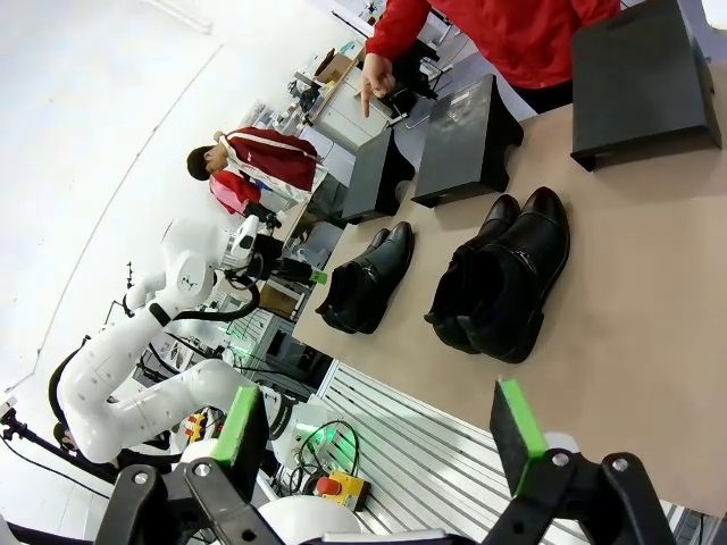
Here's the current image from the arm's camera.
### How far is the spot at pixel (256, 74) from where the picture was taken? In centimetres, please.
roughly 458.8cm

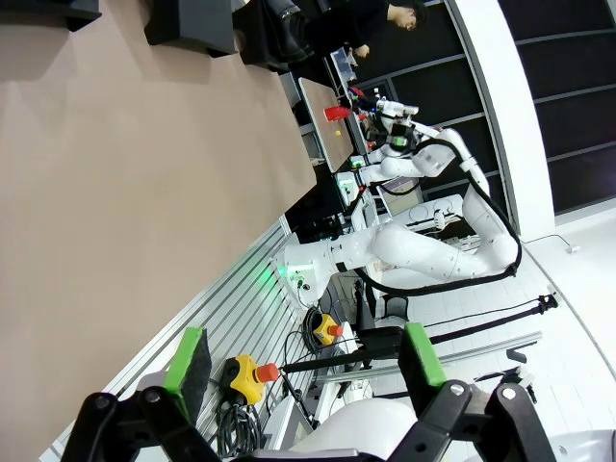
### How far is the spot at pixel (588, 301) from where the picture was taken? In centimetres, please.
roughly 230.2cm

